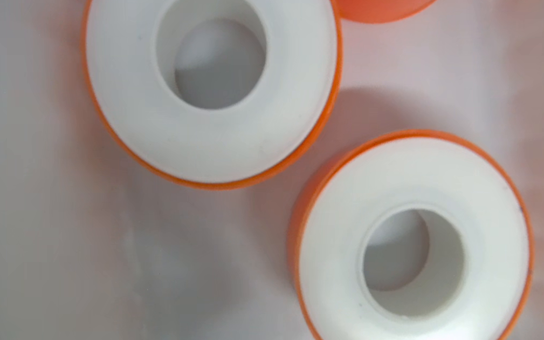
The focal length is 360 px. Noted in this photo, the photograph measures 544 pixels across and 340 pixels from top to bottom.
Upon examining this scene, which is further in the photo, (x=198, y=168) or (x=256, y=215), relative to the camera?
(x=256, y=215)

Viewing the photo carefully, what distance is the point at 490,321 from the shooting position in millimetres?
107

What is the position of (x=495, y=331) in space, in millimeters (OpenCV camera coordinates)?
(67, 45, 107)

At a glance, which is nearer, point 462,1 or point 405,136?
point 405,136

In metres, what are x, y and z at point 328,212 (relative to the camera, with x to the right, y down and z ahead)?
(0.016, 0.012, 0.103)

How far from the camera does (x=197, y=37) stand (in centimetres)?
12.3

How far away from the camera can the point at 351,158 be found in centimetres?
10.4

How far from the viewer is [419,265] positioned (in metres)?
0.13

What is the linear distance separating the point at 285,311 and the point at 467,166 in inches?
2.94

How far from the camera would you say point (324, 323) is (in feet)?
0.34

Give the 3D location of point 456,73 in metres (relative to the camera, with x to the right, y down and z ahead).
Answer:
(0.064, -0.031, 0.130)

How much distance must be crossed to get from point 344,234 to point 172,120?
2.23 inches

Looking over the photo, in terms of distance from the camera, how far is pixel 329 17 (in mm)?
100

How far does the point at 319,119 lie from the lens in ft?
0.34

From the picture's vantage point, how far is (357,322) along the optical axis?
105 mm

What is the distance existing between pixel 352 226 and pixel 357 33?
63 millimetres

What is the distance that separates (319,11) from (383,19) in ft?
0.11

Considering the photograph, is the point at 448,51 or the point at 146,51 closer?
the point at 146,51

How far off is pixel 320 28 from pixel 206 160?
0.05 meters

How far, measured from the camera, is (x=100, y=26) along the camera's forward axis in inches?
3.85
